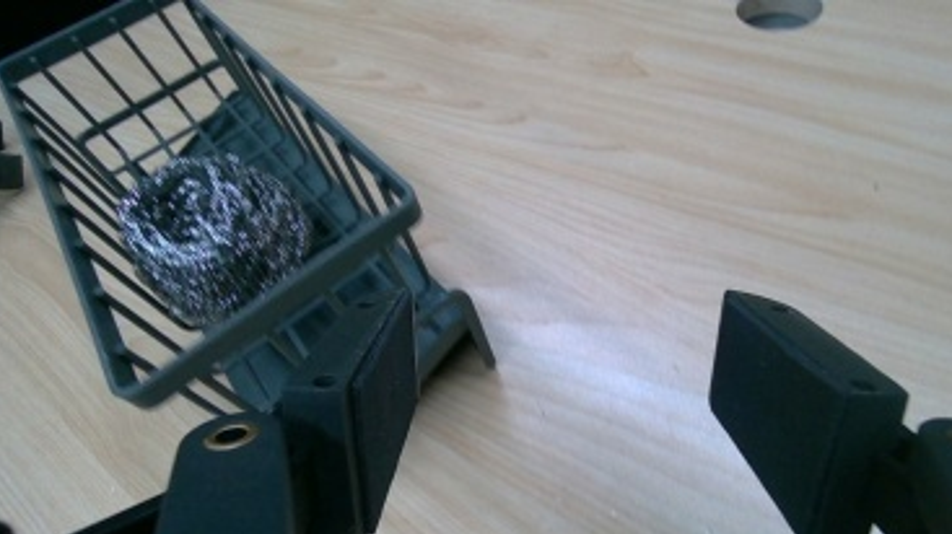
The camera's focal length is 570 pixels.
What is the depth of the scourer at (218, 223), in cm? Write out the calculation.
Real span ≈ 5.6 cm
Endpoints: (145, 276), (278, 182)
Span in the image = √((278 - 145)² + (276 - 182)²) = 163 px
Depth = focal length × real span / span in the image = 570 × 5.6 / 163 = 19.6 cm
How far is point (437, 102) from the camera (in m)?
0.353
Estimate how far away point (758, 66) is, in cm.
32.0
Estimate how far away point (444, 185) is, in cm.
30.9
